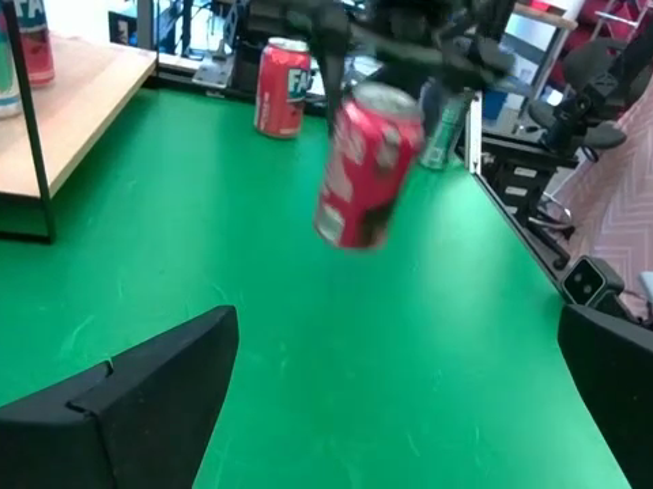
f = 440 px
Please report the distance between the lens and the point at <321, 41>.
About 32.8 centimetres from the camera.
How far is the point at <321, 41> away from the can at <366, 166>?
Around 9.9 centimetres, point to point.
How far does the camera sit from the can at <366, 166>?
32.8 centimetres.
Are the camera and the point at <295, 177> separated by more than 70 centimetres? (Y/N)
N.
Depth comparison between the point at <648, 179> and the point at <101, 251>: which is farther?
The point at <648, 179>.
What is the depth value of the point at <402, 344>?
36.0 centimetres, roughly.
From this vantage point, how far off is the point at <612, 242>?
I'd estimate 190.4 centimetres.
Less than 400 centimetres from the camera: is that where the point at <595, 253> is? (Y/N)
Y.
